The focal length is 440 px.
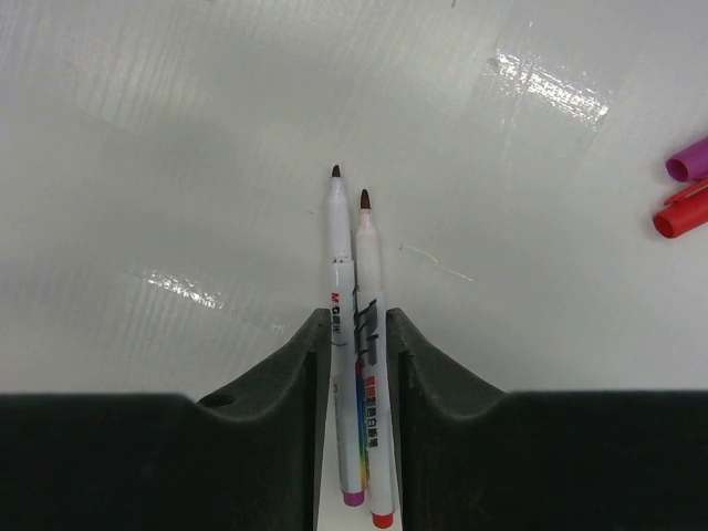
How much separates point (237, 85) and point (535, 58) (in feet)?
0.34

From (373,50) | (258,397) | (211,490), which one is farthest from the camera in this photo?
(373,50)

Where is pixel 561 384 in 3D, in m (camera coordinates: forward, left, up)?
(0.173, -0.080, -0.045)

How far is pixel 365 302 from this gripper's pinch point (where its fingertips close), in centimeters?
1.0

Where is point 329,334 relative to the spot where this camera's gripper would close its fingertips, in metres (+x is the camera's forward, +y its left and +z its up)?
(-0.021, 0.008, -0.003)

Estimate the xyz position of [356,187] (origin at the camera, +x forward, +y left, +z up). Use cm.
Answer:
(15.4, 0.2, 3.0)

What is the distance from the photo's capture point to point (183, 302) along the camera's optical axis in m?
0.16

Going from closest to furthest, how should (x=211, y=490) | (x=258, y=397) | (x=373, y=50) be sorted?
1. (x=211, y=490)
2. (x=258, y=397)
3. (x=373, y=50)

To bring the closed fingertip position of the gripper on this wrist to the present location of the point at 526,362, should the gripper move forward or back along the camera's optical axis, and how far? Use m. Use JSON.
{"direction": "forward", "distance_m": 0.021}

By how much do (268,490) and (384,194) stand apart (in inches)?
4.42

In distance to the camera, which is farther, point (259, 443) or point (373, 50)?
point (373, 50)

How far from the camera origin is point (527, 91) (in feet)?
0.49

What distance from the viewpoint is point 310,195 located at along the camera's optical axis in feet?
0.51

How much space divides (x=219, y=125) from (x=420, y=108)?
0.07 metres

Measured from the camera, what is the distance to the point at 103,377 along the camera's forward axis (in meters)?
0.17

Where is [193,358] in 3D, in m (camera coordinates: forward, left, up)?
(0.165, 0.064, -0.033)

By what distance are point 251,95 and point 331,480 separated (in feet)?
0.50

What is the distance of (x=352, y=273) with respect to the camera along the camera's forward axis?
0.517 ft

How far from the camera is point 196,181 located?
15.1 centimetres

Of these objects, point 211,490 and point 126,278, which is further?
point 126,278

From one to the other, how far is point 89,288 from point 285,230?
76mm

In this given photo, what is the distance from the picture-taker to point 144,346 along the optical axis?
163mm

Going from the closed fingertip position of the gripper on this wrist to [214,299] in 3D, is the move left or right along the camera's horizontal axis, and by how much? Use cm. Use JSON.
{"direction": "left", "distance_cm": 5.3}

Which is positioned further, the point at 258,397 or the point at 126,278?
the point at 126,278

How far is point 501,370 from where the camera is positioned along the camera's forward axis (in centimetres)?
17.1

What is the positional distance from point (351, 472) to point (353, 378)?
0.04 m

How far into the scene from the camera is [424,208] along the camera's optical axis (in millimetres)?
156
